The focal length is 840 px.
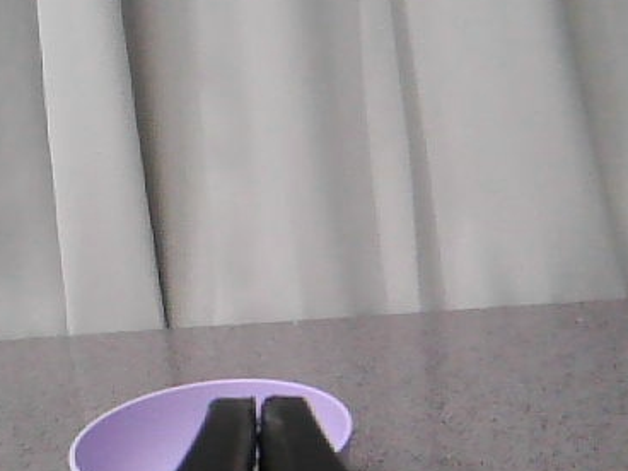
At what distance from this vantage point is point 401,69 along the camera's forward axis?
2.501 feet

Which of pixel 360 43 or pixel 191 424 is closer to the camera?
pixel 191 424

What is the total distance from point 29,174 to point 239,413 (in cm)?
71.6

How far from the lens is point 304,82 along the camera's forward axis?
747 millimetres

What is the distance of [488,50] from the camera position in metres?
0.741

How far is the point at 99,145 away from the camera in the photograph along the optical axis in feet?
2.452

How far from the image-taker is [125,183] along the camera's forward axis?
0.753m

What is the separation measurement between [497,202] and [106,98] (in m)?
0.358

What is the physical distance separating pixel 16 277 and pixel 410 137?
1.275 feet

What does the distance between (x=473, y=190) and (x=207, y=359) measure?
0.924 feet

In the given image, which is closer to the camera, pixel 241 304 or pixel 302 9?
pixel 302 9

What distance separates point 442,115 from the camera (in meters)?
0.762

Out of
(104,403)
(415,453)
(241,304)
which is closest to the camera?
(415,453)

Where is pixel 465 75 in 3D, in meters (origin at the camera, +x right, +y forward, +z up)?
(0.130, 0.751, 0.139)

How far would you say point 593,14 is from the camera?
0.741m

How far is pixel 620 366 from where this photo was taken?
0.605m

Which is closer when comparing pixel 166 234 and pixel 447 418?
pixel 447 418

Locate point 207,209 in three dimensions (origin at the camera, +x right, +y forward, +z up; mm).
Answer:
(-99, 782, 25)

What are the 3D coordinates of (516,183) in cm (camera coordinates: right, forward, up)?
(17.7, 76.2, 4.6)

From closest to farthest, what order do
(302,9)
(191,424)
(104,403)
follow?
(191,424)
(104,403)
(302,9)

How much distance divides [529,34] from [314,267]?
271 millimetres

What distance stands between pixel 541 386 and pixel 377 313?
0.226 m

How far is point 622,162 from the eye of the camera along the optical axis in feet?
2.514
